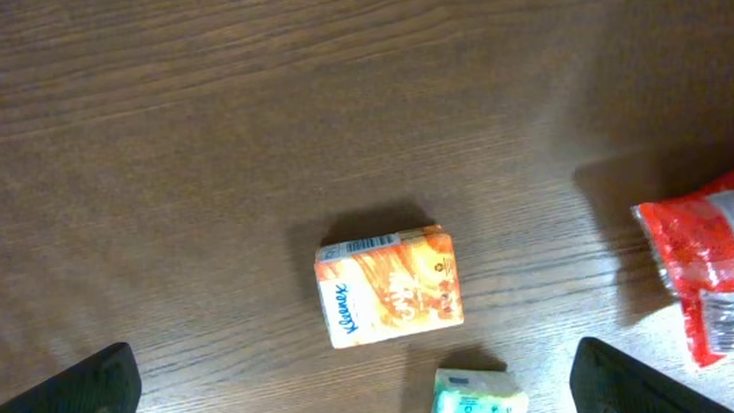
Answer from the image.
I need to know which is nearer the camera, point [702, 408] or the orange tissue pack located at [389, 285]. Format: JSON Answer: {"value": "point [702, 408]"}
i need the depth for point [711, 205]
Use millimetres. A rough figure will do. Format: JSON Answer: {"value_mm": 233}
the depth at point [284, 352]? Use millimetres. A rough figure will do. Format: JSON Answer: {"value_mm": 272}
Tell me how far into the scene point [268, 135] sits, measured from the camera. Use millimetres. A rough figure will do. Format: JSON Answer: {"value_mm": 242}
Can you tell how far point [534, 410] is from the camera? Use millimetres. A rough figure will do. Format: JSON Answer: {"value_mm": 295}
Compute the depth of point [545, 205] in camera coordinates. Use millimetres. A rough figure will do. Format: JSON Answer: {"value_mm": 263}
